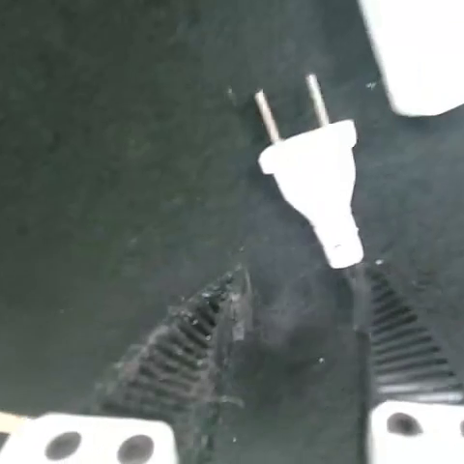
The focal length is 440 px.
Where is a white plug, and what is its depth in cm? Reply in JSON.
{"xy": [312, 173], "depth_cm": 11.0}
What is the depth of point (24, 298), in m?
0.124
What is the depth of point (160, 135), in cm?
11.4
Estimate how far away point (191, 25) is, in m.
0.107
